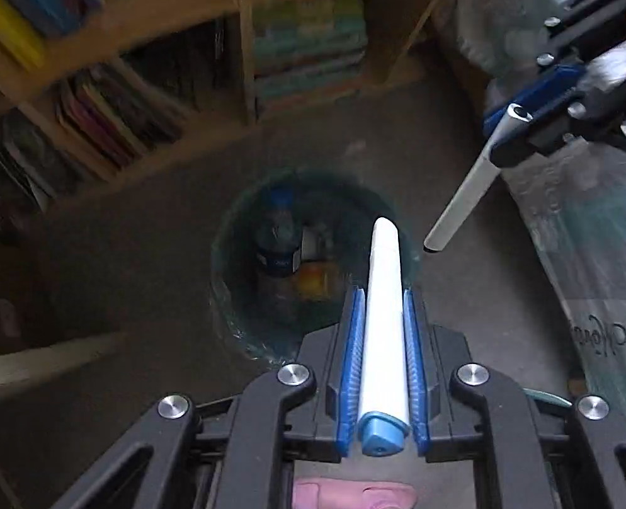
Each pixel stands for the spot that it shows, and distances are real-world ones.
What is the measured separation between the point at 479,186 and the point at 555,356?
2.645 feet

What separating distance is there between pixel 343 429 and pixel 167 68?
730 mm

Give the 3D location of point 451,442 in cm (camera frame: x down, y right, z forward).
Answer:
(3.8, 2.5, 6.6)

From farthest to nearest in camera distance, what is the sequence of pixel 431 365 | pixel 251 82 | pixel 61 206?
1. pixel 61 206
2. pixel 251 82
3. pixel 431 365

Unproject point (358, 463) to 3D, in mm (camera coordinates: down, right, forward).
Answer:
(415, 72, 686)

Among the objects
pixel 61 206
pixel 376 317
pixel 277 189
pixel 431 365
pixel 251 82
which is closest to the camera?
pixel 431 365

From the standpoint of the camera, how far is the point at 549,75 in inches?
5.32

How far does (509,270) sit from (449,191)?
222mm

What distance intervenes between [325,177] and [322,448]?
16.47 inches

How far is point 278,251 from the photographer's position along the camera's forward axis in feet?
1.612

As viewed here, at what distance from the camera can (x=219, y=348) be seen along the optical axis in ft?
2.256

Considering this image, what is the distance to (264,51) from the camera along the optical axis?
518 mm

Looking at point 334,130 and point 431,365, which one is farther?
point 334,130

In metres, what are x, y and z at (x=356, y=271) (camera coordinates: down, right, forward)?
(0.026, 0.067, 0.603)

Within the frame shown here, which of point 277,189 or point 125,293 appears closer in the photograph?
point 277,189

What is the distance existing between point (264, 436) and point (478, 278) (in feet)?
2.559

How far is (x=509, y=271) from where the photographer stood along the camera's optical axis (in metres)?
0.773

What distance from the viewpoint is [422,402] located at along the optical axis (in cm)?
7.6

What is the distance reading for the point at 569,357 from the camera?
76.7 centimetres

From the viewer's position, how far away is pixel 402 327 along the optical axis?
4.26 inches

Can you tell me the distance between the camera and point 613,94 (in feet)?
0.335

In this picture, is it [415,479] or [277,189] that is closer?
[277,189]

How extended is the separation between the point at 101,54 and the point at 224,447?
42.6 cm
